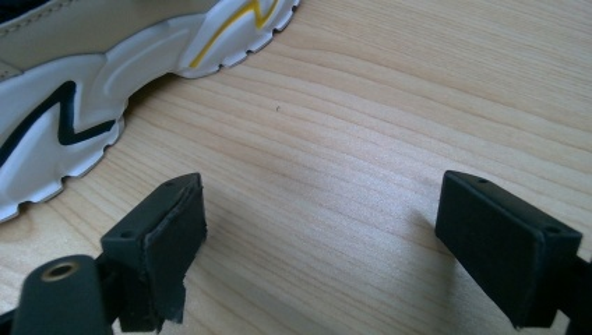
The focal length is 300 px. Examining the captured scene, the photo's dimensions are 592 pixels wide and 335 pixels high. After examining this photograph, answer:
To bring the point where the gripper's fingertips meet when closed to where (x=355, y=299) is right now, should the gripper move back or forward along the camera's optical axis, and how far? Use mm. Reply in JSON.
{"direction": "back", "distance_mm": 20}

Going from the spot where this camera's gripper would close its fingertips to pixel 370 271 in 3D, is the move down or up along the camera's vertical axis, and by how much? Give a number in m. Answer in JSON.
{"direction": "down", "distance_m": 0.026}

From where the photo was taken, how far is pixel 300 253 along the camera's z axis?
99 mm

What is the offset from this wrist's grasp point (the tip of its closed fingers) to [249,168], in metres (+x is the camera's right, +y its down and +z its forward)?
(-0.026, -0.006, 0.002)

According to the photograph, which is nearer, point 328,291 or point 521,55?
point 328,291

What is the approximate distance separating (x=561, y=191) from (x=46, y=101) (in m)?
0.175

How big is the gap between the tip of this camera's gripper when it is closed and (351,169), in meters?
0.013

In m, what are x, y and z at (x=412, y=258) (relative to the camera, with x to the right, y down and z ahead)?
(0.038, 0.030, 0.098)

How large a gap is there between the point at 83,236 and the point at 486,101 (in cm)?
16.4

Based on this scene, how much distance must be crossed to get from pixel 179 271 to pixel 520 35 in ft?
0.597

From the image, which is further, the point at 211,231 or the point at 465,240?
the point at 211,231

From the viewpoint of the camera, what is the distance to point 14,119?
8.8 cm

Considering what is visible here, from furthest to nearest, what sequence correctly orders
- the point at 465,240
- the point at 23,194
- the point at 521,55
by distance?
1. the point at 521,55
2. the point at 23,194
3. the point at 465,240

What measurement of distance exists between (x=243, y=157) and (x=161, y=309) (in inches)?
2.53

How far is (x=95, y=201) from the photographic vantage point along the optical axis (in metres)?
0.108

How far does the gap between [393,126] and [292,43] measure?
2.52 inches

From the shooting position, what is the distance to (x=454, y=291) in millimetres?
93

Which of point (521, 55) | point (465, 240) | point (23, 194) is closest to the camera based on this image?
point (465, 240)

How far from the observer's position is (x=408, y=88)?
0.435 ft

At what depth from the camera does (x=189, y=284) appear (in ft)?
0.309

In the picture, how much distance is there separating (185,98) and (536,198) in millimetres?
142

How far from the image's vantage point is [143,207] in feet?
0.224

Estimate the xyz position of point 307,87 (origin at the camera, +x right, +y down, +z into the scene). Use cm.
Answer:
(0.5, -3.5, 13.3)

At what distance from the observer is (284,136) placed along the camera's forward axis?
0.121m

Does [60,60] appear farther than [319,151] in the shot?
No

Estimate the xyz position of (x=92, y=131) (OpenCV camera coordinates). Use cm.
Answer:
(-7.3, -1.3, 10.9)

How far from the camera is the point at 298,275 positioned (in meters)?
0.095
